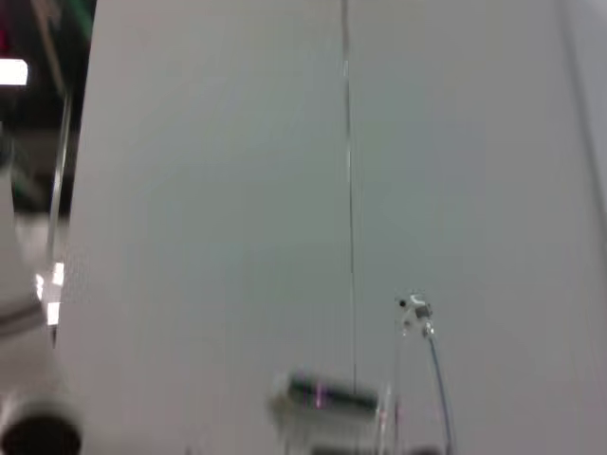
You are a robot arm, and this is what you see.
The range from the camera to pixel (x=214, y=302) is 74.6 cm.
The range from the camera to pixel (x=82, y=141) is 79.2 cm.
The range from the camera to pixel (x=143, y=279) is 74.8 cm.
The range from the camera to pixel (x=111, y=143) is 78.9 cm.
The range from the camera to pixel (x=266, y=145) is 79.4 cm.
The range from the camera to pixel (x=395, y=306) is 75.7 cm.
